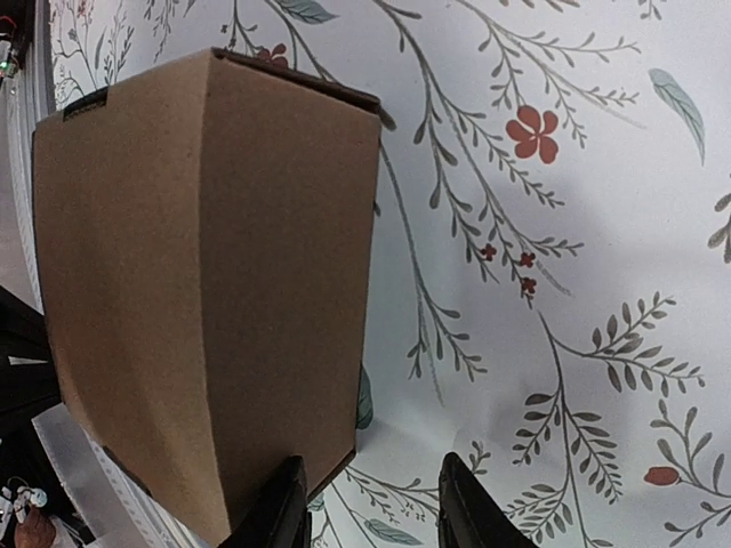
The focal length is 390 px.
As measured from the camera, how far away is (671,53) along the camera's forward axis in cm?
6.3

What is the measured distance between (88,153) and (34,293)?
1.160ft

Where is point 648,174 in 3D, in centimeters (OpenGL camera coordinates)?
(6.6, 2.3, -7.3)

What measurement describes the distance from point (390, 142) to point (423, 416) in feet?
0.26

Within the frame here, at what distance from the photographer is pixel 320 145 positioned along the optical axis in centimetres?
7.7

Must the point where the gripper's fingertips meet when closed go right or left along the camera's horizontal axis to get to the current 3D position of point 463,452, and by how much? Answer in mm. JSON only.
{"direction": "right", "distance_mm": 28}

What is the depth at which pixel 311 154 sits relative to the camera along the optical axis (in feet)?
0.24

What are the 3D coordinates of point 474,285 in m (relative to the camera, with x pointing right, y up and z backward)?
(0.028, -0.004, -0.098)

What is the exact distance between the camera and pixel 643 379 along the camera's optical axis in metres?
0.08

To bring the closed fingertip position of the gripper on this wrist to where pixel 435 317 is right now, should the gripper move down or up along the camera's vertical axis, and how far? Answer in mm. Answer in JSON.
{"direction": "up", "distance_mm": 40}

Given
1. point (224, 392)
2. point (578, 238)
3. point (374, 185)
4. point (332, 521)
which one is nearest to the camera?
point (224, 392)

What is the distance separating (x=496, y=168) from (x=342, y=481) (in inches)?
4.74

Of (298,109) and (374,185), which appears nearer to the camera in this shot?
(298,109)

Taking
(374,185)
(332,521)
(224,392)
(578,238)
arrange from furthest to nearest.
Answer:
(332,521) > (374,185) > (578,238) > (224,392)

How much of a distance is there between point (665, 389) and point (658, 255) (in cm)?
3.5

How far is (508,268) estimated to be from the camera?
93 millimetres

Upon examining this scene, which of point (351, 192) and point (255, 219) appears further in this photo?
point (351, 192)

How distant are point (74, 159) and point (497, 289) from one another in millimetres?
111

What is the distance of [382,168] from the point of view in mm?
105

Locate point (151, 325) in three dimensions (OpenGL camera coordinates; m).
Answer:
(-0.040, -0.010, -0.065)

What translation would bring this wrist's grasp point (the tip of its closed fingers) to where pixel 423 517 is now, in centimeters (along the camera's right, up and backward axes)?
(1.9, -3.5, -2.5)

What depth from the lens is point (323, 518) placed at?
0.468 feet

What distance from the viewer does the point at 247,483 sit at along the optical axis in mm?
73

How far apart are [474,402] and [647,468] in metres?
0.06

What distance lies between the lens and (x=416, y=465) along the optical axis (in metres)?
0.12

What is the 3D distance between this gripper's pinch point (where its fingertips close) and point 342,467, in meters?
0.03
